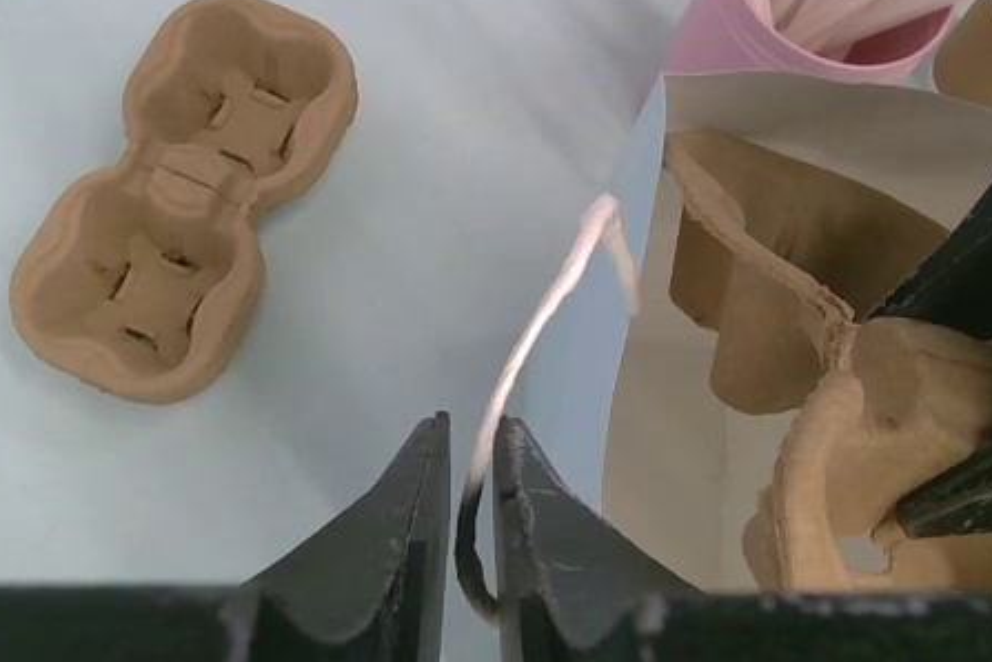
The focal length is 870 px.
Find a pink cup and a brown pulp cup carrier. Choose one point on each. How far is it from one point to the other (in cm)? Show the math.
Pink cup: at (724, 36), depth ≈ 39.0 cm
Brown pulp cup carrier: at (138, 281), depth ≈ 44.9 cm
Difference across the image ≈ 30.7 cm
Depth difference = 44.9 - 39.0 = 5.9 cm
Distance = √(difference across the image² + depth difference²) = √(30.7² + 5.9²) = 31.3 cm
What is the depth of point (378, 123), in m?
0.51
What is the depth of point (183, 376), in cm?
40.0
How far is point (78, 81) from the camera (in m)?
0.50
